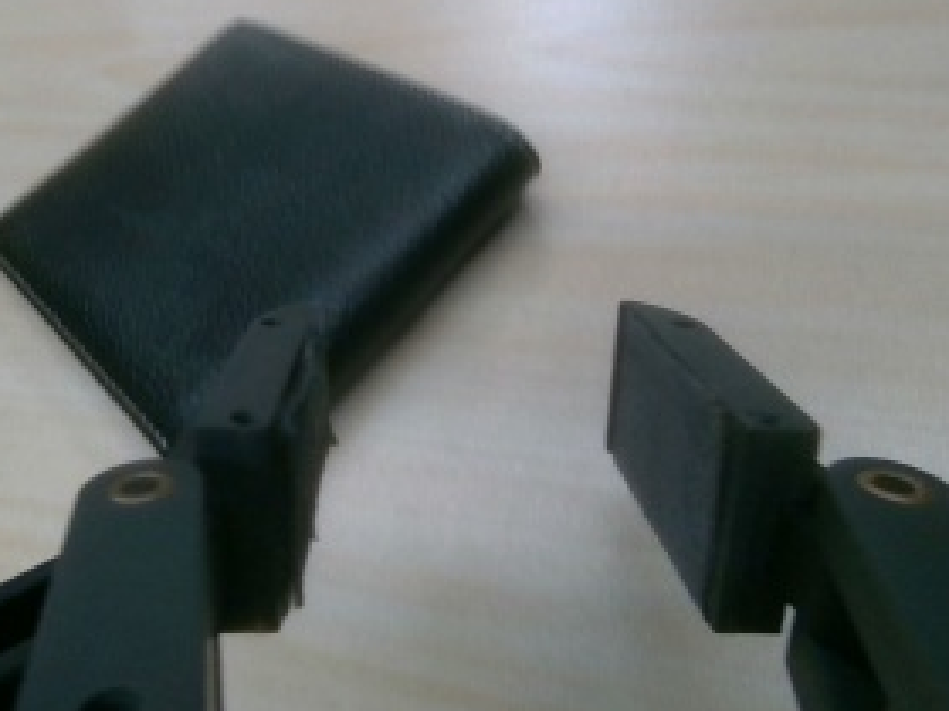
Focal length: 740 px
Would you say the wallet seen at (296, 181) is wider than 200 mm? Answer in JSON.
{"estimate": false}
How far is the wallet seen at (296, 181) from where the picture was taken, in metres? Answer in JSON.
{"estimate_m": 0.174}
